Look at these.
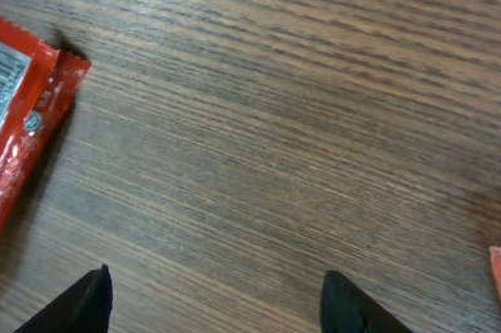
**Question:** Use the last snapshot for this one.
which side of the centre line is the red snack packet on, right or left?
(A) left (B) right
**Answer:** A

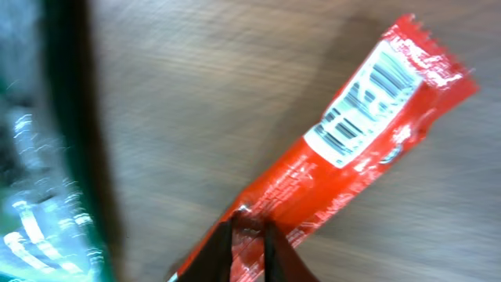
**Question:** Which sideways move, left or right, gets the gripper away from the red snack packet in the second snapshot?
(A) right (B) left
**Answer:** B

